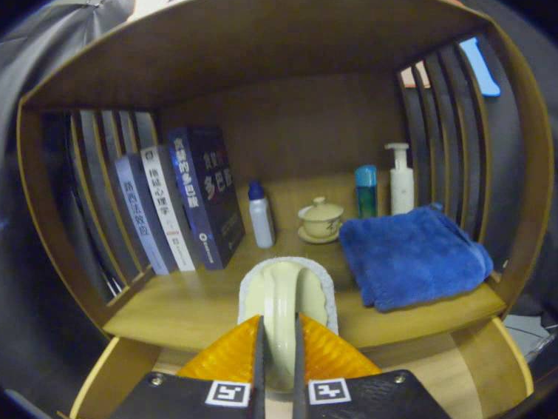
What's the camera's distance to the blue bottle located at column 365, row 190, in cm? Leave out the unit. 39.6
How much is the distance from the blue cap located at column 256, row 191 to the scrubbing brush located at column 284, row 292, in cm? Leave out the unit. 30.2
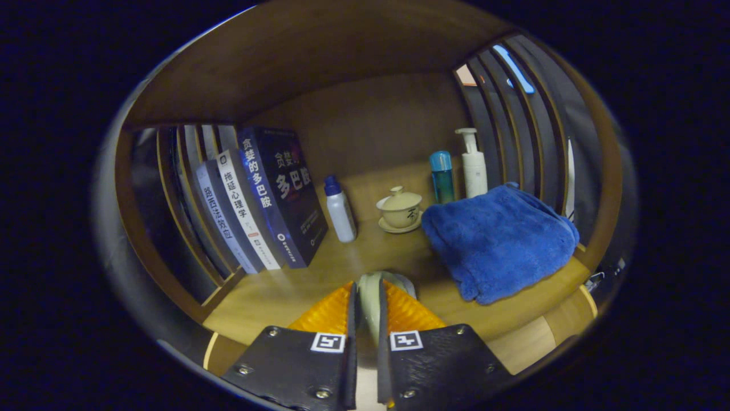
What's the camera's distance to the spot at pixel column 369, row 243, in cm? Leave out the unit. 31.7
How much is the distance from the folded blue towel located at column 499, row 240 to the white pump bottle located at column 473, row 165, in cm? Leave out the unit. 19.7
